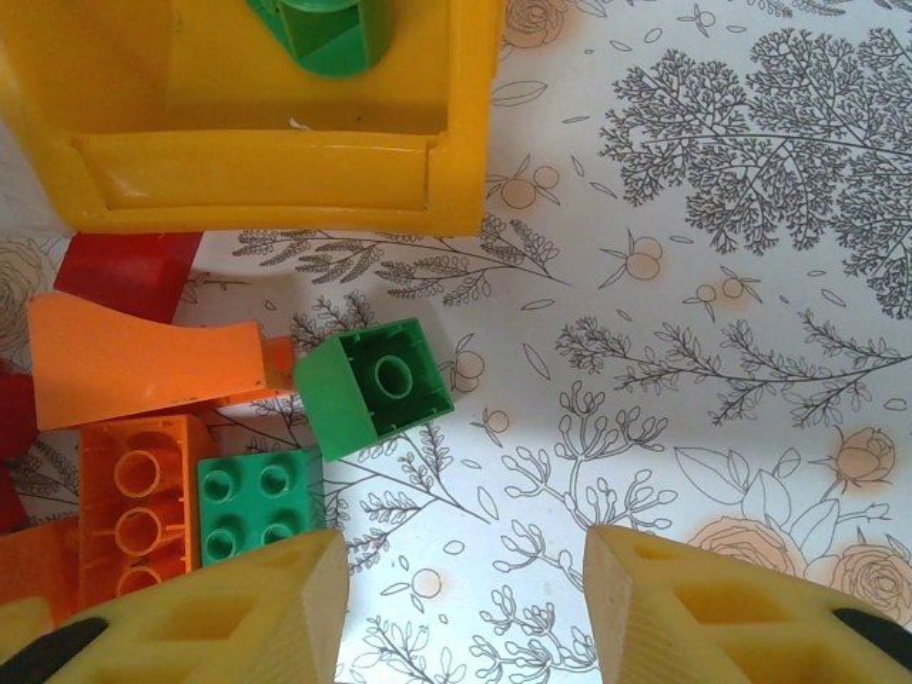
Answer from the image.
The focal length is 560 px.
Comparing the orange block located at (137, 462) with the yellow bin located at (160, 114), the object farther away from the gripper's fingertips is the yellow bin.
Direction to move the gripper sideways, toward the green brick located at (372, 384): left.
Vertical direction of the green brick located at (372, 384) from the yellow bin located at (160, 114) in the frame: down
